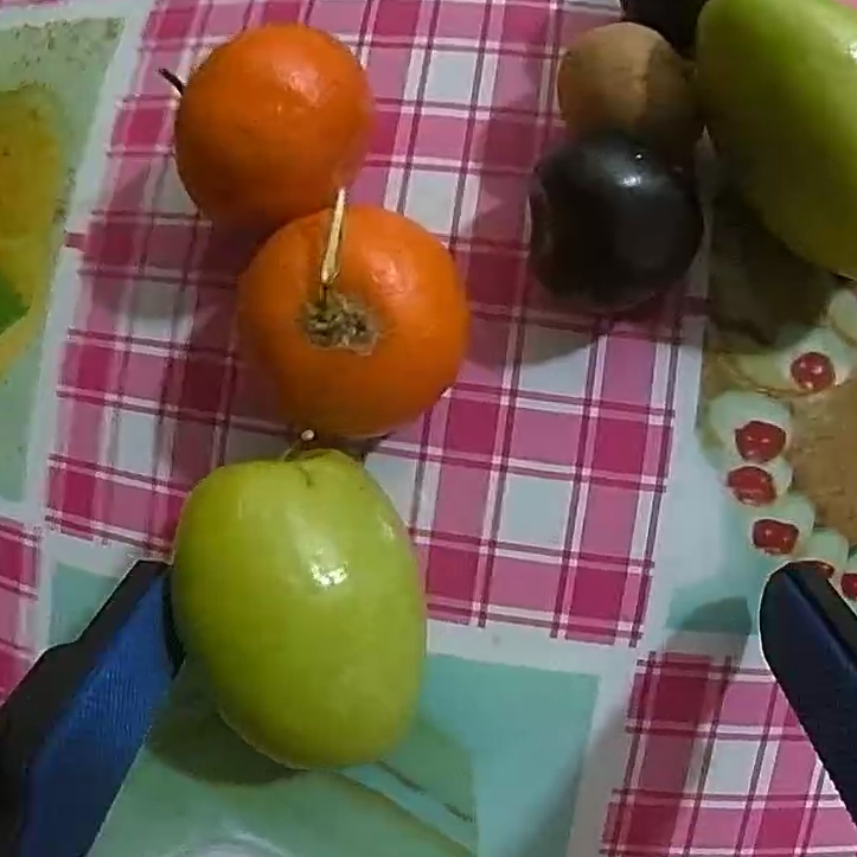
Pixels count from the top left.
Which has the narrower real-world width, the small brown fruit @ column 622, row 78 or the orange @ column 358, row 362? The small brown fruit
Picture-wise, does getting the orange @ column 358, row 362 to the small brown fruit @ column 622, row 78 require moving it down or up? Up
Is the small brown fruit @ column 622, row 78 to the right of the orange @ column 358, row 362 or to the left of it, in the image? Right
